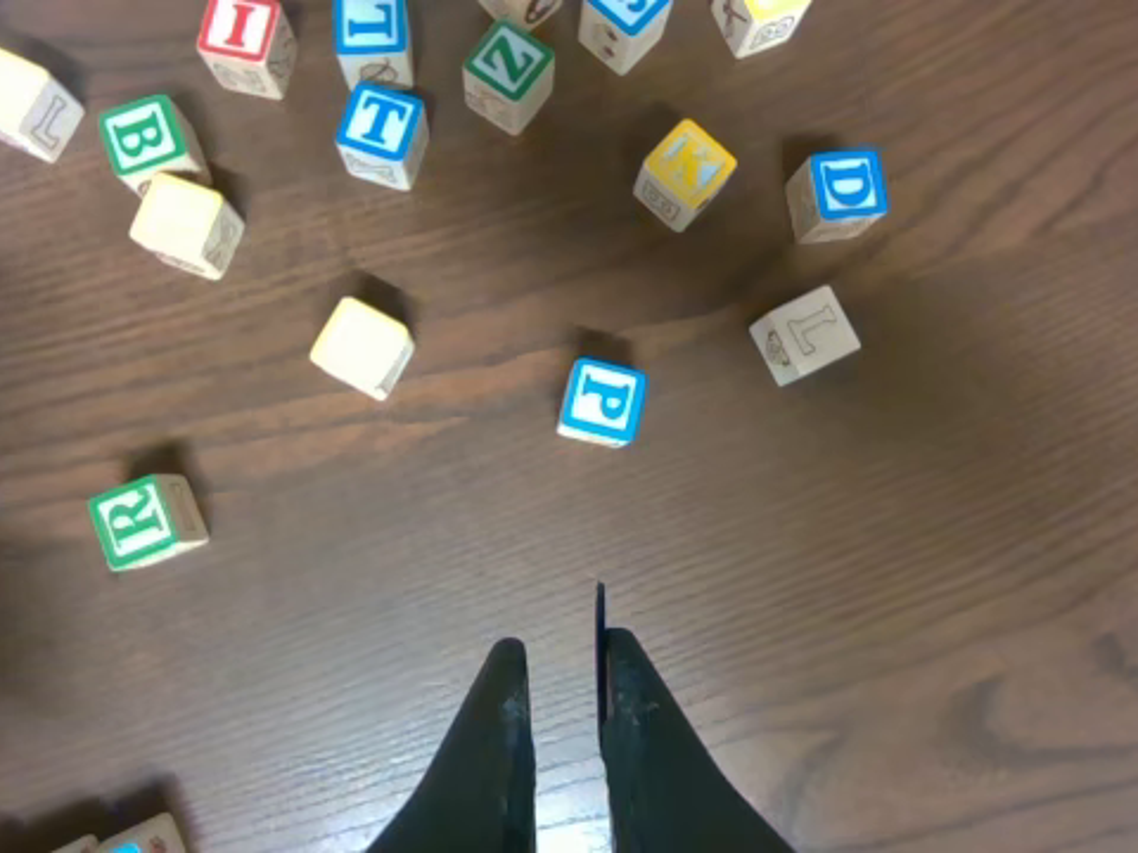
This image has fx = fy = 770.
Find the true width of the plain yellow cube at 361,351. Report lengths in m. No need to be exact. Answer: 0.03 metres
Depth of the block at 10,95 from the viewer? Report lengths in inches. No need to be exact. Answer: 12 inches
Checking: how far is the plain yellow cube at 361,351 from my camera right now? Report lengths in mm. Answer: 313 millimetres
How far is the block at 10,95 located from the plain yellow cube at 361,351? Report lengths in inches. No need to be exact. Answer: 7 inches
